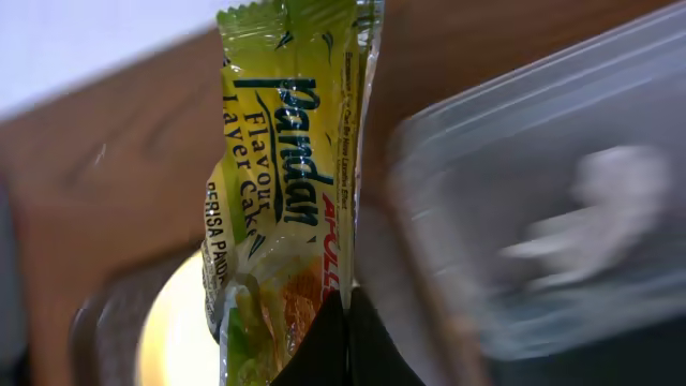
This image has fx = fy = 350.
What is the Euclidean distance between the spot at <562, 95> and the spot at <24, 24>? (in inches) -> 17.7
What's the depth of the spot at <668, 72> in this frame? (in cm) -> 26.3
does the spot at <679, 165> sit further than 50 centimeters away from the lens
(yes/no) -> No.
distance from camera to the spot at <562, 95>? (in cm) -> 27.3
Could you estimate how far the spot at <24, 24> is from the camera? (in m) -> 0.293
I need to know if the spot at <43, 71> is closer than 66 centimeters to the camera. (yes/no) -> Yes.
